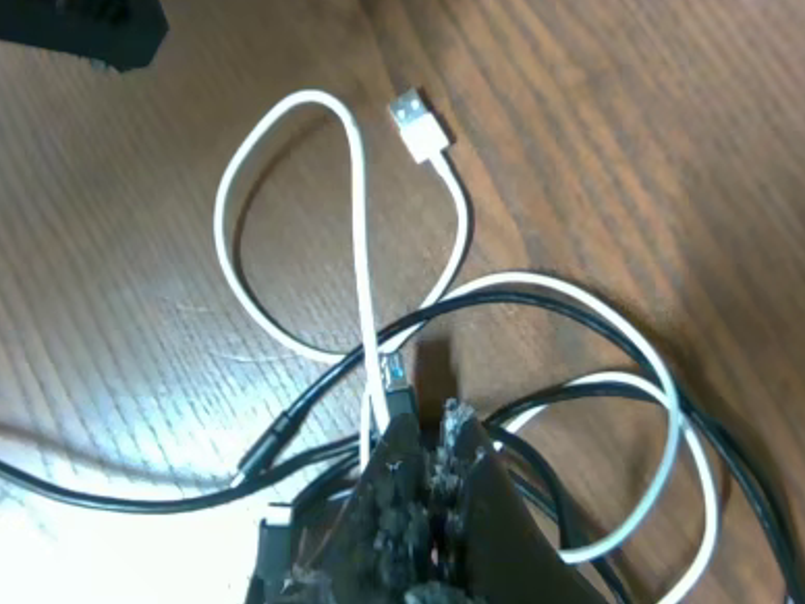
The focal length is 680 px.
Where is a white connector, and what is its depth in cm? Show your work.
Location: (426, 138)
Edges: (401, 97), (435, 156)
Span in the image = sqrt((435 - 401)**2 + (156 - 97)**2) = 68 px
Actual span ~ 2.6 cm
Depth = focal length * actual span / span in the image = 680 * 2.6 / 68 = 26.0 cm
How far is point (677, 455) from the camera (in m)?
0.230
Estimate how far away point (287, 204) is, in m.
0.255
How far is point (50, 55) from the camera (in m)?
0.272
